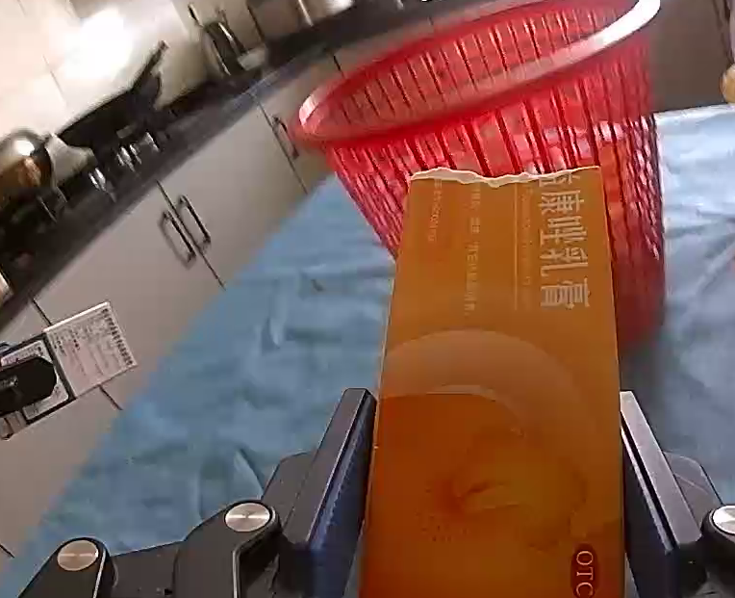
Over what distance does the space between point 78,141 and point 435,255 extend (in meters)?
1.475

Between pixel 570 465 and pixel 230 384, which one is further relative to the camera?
pixel 230 384

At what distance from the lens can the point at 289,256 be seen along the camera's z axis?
0.628 meters

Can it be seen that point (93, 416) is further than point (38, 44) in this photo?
No

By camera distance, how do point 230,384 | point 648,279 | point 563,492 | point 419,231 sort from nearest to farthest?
point 563,492
point 419,231
point 648,279
point 230,384

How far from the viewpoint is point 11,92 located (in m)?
1.362

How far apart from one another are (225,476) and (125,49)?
1.714 meters

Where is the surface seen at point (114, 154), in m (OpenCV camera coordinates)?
(-0.639, -0.335, 1.337)

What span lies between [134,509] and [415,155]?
34.0 centimetres

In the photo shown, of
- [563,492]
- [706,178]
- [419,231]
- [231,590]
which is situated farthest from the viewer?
[706,178]

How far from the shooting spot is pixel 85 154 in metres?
1.519

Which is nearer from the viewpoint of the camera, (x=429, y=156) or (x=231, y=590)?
(x=231, y=590)

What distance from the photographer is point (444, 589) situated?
8.9cm

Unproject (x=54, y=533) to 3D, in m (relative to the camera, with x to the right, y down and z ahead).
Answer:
(-0.271, 0.195, 0.419)

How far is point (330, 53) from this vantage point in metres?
1.666

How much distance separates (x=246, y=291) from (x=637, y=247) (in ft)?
1.387

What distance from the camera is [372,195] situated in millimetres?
276

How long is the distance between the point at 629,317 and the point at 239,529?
276 millimetres

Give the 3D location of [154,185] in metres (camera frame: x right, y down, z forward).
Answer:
(-0.468, -0.232, 1.207)

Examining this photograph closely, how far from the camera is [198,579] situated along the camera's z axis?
70 mm

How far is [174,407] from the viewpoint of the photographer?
490mm

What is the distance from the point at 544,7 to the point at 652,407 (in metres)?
0.255

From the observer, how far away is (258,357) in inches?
19.42
